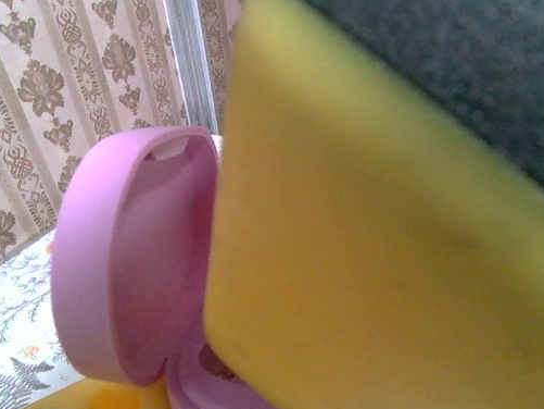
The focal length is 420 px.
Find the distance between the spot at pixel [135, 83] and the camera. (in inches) 27.5 inches
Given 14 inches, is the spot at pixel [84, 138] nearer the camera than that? nope
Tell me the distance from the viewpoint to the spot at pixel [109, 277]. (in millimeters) 50 millimeters
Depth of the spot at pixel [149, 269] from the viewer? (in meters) 0.079 meters
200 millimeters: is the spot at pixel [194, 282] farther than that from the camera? nope
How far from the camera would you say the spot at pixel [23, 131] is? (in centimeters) 54.7 centimeters
